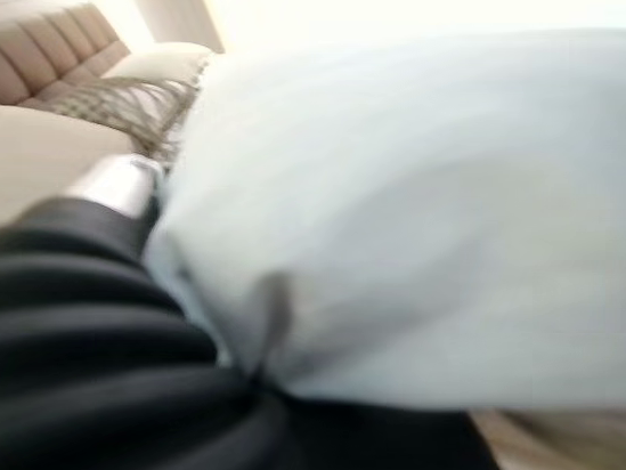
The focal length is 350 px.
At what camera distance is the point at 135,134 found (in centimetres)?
89.0

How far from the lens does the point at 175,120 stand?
3.311 ft

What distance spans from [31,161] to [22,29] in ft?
2.479

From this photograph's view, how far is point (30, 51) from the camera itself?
107.9cm

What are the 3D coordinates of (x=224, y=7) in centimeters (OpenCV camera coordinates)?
(-67.7, -173.2, 264.2)

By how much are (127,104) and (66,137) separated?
0.696 ft

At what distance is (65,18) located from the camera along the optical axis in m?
1.311

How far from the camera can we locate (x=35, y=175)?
64.4 centimetres

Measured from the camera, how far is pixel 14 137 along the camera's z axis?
0.714 meters

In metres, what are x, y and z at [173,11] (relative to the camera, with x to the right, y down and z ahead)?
(-0.960, -1.541, 2.381)

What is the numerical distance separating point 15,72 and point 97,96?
1.049ft

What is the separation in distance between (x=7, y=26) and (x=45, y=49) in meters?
0.127

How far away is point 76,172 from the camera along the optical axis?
2.272 ft

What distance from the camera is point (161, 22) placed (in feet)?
7.618

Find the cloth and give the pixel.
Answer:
(428,218)
